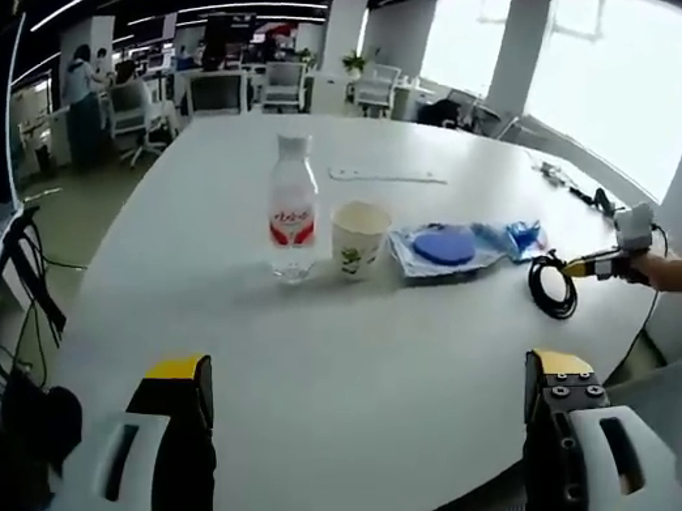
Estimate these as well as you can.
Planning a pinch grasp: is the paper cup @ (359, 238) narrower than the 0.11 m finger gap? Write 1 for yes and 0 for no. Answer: 1
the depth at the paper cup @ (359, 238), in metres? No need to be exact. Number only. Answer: 0.30
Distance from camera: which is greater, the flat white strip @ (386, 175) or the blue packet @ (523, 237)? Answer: flat white strip
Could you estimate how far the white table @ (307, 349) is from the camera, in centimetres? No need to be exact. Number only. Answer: 26
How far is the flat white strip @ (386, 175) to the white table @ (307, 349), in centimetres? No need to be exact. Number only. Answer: 47
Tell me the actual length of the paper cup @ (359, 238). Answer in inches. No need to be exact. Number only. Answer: 4
